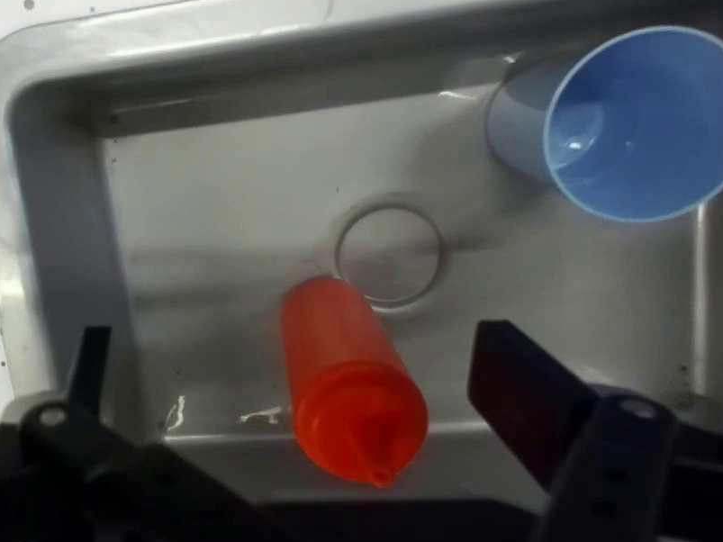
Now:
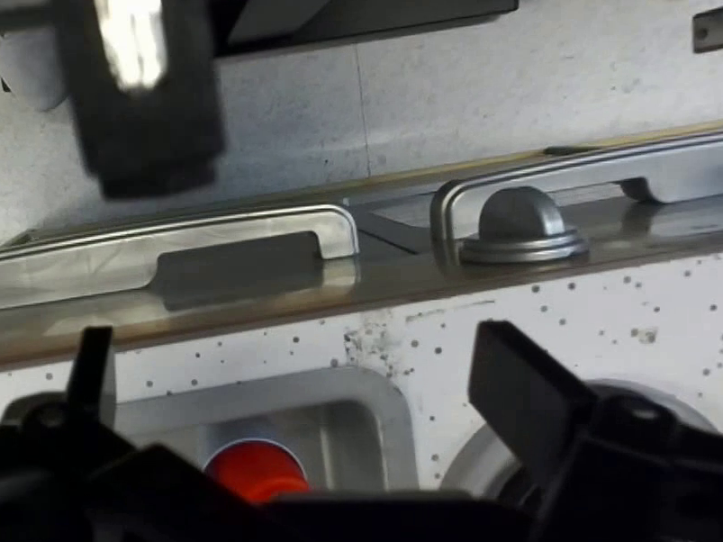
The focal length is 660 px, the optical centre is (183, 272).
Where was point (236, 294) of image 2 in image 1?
out of view
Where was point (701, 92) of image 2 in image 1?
out of view
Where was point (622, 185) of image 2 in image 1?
out of view
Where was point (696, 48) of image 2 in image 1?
out of view
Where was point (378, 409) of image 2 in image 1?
out of view
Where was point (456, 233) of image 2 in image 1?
out of view
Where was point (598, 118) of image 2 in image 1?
out of view
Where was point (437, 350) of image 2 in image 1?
out of view
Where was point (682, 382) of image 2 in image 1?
out of view
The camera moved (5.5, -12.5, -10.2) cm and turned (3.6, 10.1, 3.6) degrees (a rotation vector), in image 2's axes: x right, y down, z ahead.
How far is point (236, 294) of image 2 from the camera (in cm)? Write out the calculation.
In image 1: out of view, so can't triangulate
Estimated depth ≈ 33.3 cm
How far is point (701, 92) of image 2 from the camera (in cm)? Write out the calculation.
In image 1: out of view, so can't triangulate
Estimated depth ≈ 83.6 cm
